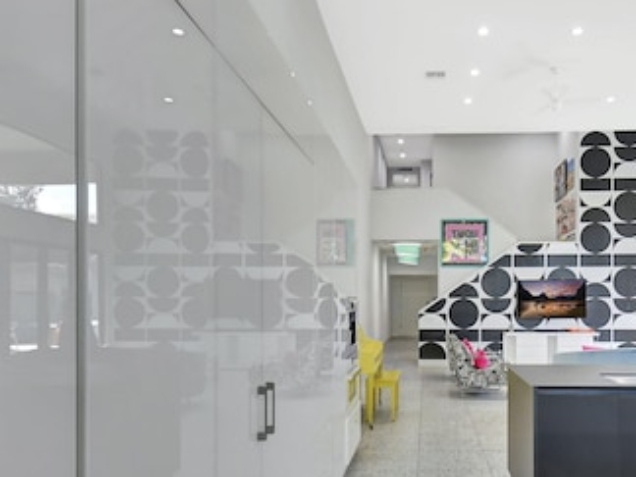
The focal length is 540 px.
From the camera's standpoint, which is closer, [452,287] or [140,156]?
[140,156]

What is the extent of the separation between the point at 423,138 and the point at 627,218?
5.50 meters

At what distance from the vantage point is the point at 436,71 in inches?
266

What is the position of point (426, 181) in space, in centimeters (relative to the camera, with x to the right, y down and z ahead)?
(360, -178, 1729)

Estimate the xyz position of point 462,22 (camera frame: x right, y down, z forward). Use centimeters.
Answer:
(149, -214, 552)

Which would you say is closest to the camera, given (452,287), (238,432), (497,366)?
(238,432)

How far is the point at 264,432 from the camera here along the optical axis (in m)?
1.99

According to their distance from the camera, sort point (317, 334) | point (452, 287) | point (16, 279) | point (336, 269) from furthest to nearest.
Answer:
point (452, 287) > point (336, 269) > point (317, 334) > point (16, 279)

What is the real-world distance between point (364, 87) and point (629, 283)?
6.01 m

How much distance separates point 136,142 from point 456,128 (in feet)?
27.2

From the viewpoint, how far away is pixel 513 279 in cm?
970

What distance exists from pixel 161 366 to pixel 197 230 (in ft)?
1.30

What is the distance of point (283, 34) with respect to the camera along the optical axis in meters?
3.58

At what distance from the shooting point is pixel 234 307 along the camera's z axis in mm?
1832

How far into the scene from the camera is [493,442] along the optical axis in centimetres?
487

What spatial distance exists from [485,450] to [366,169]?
5757 millimetres

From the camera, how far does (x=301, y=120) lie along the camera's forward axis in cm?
292

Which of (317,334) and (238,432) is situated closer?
(238,432)

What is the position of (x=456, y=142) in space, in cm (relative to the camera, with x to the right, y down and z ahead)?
(324, -217, 1230)

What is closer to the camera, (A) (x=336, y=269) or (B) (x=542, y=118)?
(A) (x=336, y=269)

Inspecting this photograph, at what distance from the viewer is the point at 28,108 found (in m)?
1.02

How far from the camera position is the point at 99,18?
1.21m

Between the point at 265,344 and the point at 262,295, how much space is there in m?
0.19
